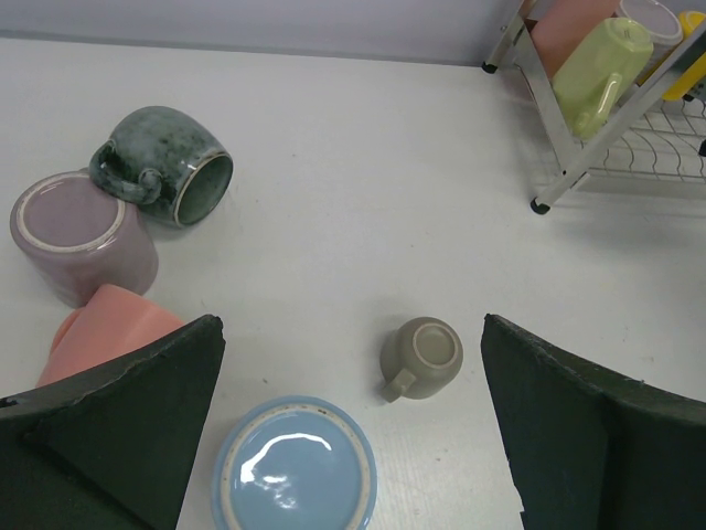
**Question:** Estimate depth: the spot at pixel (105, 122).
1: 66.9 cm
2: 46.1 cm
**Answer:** 2

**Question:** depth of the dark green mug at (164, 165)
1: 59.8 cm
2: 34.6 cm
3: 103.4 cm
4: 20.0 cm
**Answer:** 2

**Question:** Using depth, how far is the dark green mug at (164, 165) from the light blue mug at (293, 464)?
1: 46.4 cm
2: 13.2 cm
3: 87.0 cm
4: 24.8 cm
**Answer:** 4

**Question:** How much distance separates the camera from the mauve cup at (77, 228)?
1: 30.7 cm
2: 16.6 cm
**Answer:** 1

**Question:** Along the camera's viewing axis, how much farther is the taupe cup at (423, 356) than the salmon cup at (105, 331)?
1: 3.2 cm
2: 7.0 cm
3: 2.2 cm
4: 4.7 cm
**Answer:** 2

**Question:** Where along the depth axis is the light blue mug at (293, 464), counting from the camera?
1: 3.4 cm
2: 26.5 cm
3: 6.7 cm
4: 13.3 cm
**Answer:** 2

